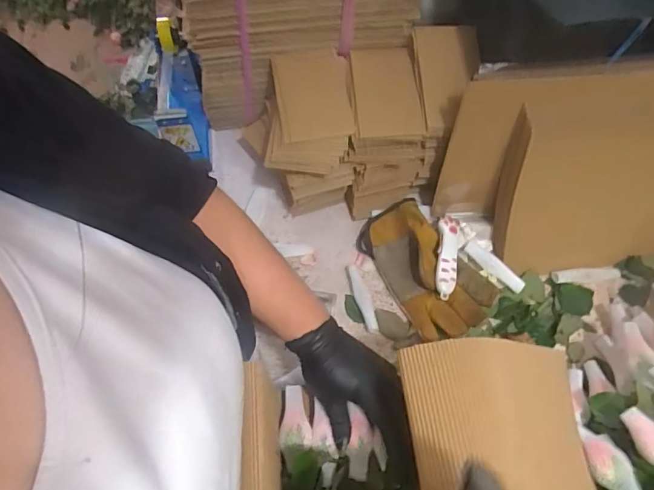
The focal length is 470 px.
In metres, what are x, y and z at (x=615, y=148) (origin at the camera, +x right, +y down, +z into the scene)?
(0.353, -0.118, 0.571)

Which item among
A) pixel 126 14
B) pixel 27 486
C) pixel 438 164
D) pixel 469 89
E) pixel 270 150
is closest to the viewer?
pixel 27 486

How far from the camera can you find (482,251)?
0.63 meters

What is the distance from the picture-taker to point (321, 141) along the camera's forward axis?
21.75 inches

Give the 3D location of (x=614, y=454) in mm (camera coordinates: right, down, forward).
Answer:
(285, 208, 463)

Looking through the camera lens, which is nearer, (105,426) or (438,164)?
(105,426)

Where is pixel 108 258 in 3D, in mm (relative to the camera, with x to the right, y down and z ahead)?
(-112, 7, 240)

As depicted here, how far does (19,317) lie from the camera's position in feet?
0.67

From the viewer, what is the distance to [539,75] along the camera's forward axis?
0.49 m

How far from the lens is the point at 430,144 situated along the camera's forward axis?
1.959ft

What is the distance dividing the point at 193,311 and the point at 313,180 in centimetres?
34.9

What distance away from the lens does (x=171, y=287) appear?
27.4 centimetres

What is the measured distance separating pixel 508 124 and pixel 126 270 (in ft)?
1.51

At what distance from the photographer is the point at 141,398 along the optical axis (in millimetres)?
228

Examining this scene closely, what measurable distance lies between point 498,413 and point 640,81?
0.41 m

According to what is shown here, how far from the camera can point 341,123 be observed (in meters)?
0.56

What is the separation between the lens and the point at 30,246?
20.7cm

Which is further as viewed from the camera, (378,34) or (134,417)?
(378,34)

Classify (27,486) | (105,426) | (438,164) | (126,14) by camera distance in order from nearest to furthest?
1. (27,486)
2. (105,426)
3. (438,164)
4. (126,14)

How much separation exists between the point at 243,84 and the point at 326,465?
0.49m

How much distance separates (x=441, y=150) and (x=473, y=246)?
5.47 inches

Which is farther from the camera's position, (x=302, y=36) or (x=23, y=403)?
(x=302, y=36)

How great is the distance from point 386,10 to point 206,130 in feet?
1.04
